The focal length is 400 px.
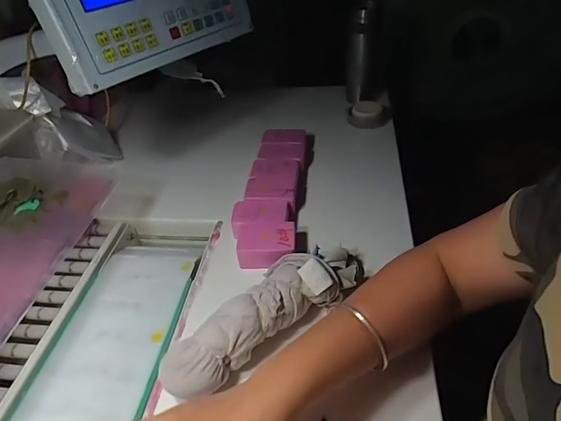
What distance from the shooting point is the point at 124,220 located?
0.59m

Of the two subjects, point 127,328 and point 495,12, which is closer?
point 127,328

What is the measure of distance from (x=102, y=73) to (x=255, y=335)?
1.040 feet

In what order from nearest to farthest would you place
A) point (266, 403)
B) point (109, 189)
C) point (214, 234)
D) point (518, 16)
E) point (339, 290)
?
point (266, 403)
point (339, 290)
point (214, 234)
point (109, 189)
point (518, 16)

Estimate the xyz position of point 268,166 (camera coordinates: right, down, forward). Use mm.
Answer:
(-18, -66, 599)

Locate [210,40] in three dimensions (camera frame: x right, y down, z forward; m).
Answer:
(-0.089, -0.216, 0.512)

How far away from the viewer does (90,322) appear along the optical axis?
0.44 m

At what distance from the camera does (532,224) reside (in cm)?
27.5

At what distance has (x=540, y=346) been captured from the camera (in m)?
0.25

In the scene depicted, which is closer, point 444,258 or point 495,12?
point 444,258

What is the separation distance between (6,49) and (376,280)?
0.57 metres

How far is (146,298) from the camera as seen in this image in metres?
0.45

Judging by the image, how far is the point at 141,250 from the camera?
531 mm

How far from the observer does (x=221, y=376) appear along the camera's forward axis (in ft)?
1.18

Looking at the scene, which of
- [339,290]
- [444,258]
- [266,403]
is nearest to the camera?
[266,403]

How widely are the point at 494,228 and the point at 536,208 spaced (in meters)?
0.04

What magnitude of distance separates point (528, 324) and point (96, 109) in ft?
2.58

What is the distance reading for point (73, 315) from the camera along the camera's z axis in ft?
1.46

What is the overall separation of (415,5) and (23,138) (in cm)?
68.9

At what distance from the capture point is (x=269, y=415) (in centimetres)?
27.4

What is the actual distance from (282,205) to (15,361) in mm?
341

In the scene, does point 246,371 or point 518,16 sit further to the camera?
point 518,16

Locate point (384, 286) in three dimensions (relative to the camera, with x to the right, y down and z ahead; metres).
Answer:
(0.092, 0.067, 0.355)
